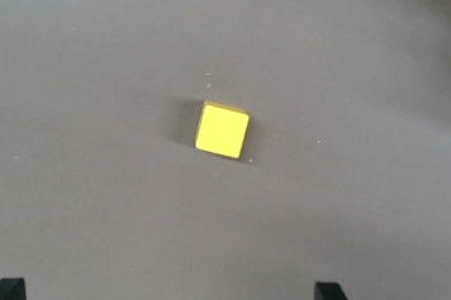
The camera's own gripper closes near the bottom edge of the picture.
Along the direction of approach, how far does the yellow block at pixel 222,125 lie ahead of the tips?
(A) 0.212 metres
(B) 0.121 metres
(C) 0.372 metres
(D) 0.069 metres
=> C
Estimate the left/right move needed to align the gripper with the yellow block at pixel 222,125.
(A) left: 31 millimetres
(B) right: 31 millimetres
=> B
